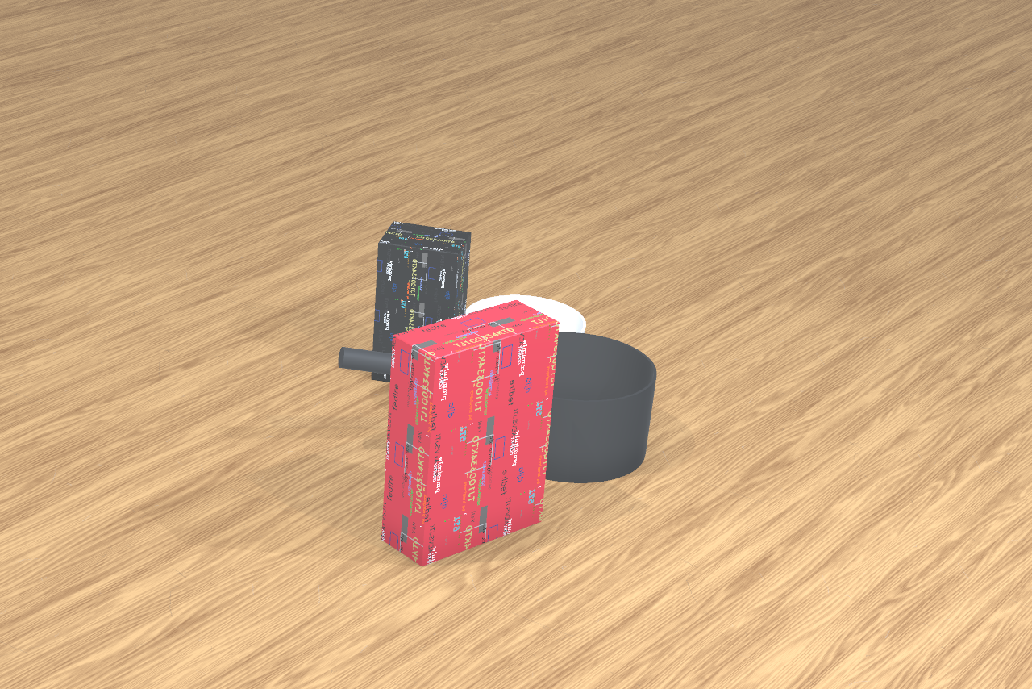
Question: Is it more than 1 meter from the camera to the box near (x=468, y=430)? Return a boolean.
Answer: True

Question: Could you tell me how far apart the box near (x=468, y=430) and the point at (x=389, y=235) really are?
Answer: Around 0.41 meters.

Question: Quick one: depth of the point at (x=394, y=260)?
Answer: Around 2.39 meters.

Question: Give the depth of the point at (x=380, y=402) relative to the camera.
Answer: Around 2.41 meters.

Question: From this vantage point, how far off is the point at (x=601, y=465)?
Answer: Around 2.27 meters.

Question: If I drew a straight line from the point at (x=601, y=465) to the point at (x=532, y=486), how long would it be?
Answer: Around 0.13 meters.

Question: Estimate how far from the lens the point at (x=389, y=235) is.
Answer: Around 2.41 meters.

